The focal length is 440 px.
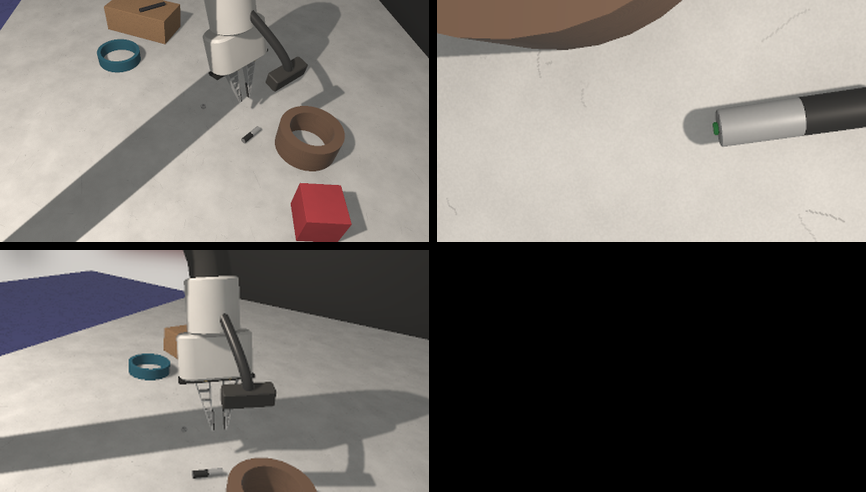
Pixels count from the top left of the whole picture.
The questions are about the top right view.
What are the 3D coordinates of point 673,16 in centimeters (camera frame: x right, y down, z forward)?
(0.6, -2.9, 12.5)

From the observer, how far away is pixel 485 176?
0.132 m

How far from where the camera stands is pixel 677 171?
0.130 metres

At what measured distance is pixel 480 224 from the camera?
0.134m

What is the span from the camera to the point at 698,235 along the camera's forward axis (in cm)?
13.2

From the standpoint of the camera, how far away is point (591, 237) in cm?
13.3

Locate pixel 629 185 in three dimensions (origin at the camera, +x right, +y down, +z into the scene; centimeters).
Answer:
(-0.7, 1.9, 13.1)

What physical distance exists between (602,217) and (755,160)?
0.158ft

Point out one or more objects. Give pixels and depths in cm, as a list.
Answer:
- battery (807, 115): 11.6 cm

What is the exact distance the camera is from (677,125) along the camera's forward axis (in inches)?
5.04

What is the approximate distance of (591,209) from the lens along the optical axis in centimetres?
13.2

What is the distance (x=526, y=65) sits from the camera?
5.01 inches
